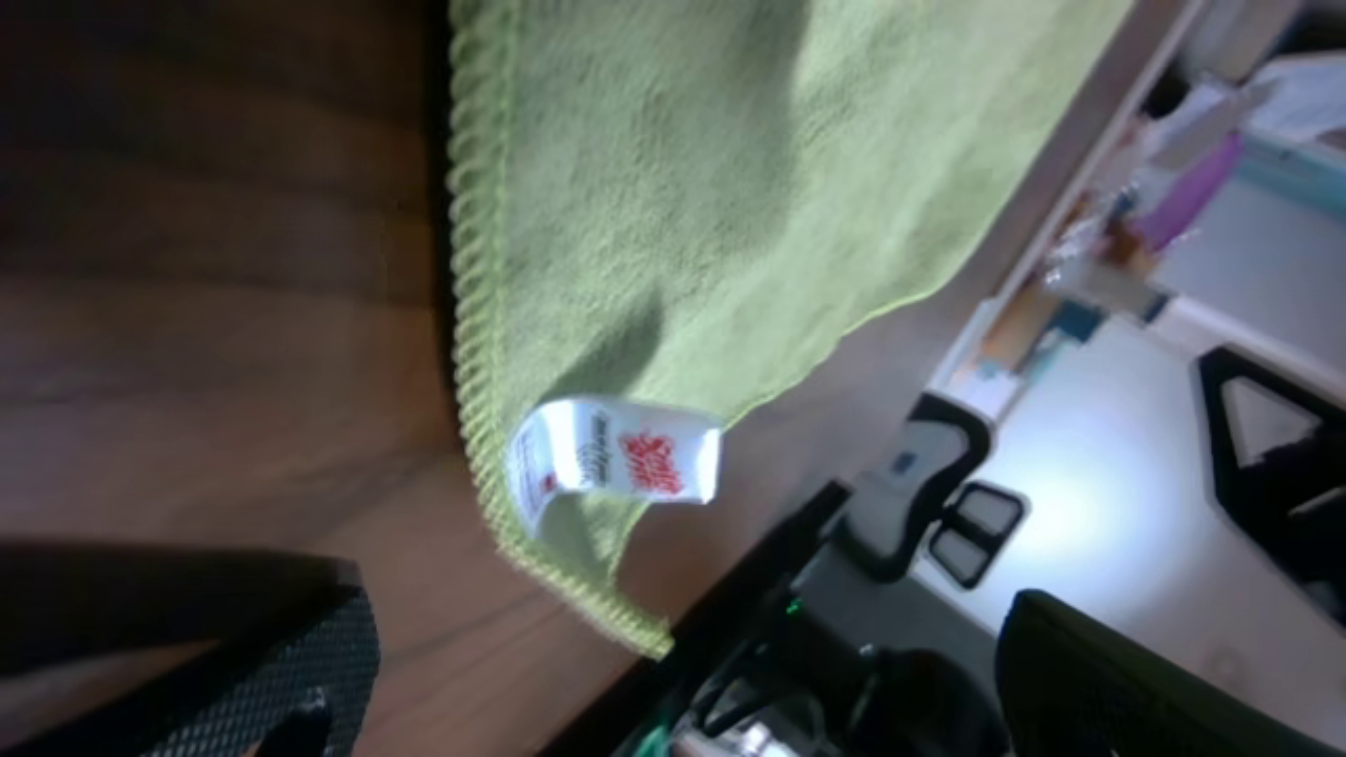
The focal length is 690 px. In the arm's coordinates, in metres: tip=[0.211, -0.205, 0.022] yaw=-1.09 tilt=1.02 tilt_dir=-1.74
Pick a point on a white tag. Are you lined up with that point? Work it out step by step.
White tag: pixel (596, 442)
Where the gripper would land if lowered vertically: (532, 507)
Gap right in the image ≈ 0.013 m
Gap up in the image ≈ 0.005 m
Image right, in the arm's axes = (cos(yaw), sin(yaw)) = (cos(-1.09), sin(-1.09)) = (0.462, -0.887)
Image up, in the arm's axes = (-sin(yaw), cos(yaw)) = (0.887, 0.462)
Move = gap right × image right + gap up × image up = 0.013 × (0.462, -0.887) + 0.005 × (0.887, 0.462) = (0.010, -0.009) m
New position = tip + move = (0.211, -0.205) + (0.010, -0.009) = (0.221, -0.214) m
Distance to move = √(0.010² + (-0.009)²) = 0.013 m
Lined up (within 0.02 m)? 0.013 < 0.02, so yes
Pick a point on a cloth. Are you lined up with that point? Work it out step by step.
Cloth: pixel (741, 160)
Where the gripper would land if lowered vertically: (532, 507)
Gap right in the image ≈ 0.061 m
Gap up in the image ≈ 0.024 m
Image right, in the arm's axes = (cos(yaw), sin(yaw)) = (cos(-1.09), sin(-1.09)) = (0.462, -0.887)
Image up, in the arm's axes = (-sin(yaw), cos(yaw)) = (0.887, 0.462)
Move = gap right × image right + gap up × image up = 0.061 × (0.462, -0.887) + 0.024 × (0.887, 0.462) = (0.049, -0.043) m
New position = tip + move = (0.211, -0.205) + (0.049, -0.043) = (0.260, -0.248) m
Distance to move = √(0.049² + (-0.043)²) = 0.065 m
Lined up (within 0.02 m)? 0.065 ≥ 0.02, so no
